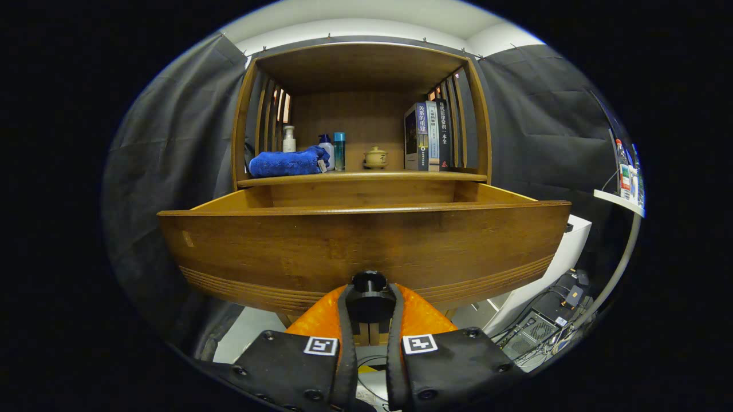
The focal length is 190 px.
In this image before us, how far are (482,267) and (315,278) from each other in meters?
0.170

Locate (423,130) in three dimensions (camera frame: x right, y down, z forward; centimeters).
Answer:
(15.2, -27.9, 48.5)

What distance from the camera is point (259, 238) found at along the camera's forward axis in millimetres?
146

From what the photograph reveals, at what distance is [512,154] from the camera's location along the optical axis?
951 mm

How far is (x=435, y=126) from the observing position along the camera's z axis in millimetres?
478

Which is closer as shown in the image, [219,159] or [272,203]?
[272,203]

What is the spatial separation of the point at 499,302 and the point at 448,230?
53.3 cm

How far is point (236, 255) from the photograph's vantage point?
0.152m

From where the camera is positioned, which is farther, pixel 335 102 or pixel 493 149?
pixel 493 149

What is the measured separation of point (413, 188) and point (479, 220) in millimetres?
315

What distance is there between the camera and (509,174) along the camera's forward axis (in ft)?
3.306

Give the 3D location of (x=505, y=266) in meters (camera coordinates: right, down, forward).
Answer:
(0.157, 0.071, 0.169)

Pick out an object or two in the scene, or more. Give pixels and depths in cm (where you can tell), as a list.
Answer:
- white box (558, 260)
- floor (479, 315): 50.0 cm
- small lidded pot (375, 157): 59.5 cm
- white pump bottle (289, 138): 54.6 cm
- wooden drawer (366, 242): 15.0 cm
- top panel (360, 66)

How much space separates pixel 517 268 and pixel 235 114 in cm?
59.0

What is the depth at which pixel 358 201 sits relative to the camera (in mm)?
457

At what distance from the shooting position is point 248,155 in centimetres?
103.2

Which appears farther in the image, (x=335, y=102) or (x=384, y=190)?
(x=335, y=102)

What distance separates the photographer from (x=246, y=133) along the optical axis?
94.2cm
